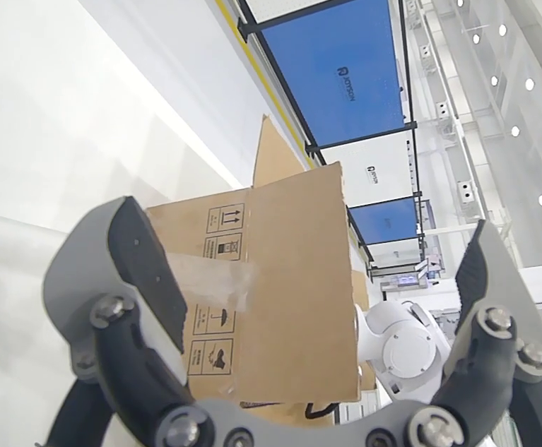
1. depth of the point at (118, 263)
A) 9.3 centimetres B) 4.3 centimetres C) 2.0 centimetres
A
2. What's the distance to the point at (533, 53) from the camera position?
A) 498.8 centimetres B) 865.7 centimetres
A
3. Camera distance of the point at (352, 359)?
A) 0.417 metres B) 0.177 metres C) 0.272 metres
C
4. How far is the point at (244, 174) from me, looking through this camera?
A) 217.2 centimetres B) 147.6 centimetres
A
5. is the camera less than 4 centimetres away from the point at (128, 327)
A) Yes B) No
B
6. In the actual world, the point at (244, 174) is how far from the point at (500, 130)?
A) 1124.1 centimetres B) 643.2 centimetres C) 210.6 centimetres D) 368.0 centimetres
B
